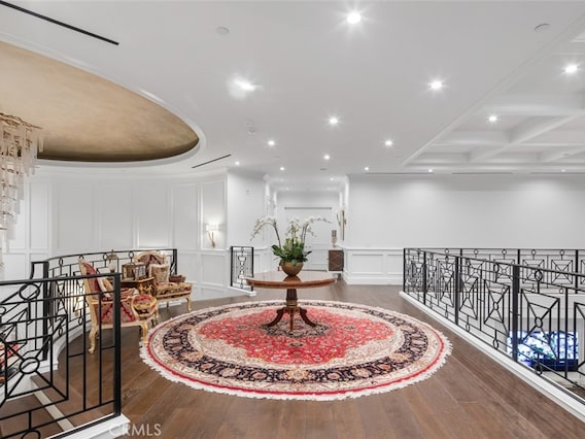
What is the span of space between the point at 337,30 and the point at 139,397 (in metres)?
3.52

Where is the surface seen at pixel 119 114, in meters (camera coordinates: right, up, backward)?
(-2.87, 1.75, -5.43)

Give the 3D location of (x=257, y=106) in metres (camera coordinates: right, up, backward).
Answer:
(-0.43, 1.43, -4.05)

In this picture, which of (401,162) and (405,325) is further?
(401,162)

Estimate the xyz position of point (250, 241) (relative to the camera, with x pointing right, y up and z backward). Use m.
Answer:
(-1.12, -0.60, -8.70)

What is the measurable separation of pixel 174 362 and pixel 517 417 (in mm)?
3262

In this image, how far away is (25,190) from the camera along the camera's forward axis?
8.36 m

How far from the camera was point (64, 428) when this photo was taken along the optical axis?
8.44 feet

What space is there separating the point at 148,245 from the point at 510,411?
8.80 m

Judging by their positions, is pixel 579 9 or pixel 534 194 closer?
pixel 579 9

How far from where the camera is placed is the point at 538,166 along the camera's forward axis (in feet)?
25.6

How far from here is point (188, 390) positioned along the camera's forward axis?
298 centimetres

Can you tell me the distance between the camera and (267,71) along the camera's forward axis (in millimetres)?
3161

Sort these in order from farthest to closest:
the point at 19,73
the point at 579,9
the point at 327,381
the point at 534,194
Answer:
the point at 534,194 > the point at 19,73 > the point at 327,381 > the point at 579,9

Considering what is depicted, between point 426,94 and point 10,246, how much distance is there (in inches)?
395

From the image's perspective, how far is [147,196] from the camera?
914 centimetres

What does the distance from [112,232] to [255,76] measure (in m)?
7.58

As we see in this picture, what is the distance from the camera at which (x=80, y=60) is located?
3.03 meters

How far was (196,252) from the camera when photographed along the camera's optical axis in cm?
872

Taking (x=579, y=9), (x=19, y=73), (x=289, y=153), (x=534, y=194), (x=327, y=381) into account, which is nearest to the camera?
(x=579, y=9)

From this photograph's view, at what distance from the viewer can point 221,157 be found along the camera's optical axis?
685 centimetres

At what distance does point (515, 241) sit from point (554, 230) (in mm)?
1088

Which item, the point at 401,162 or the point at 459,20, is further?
the point at 401,162
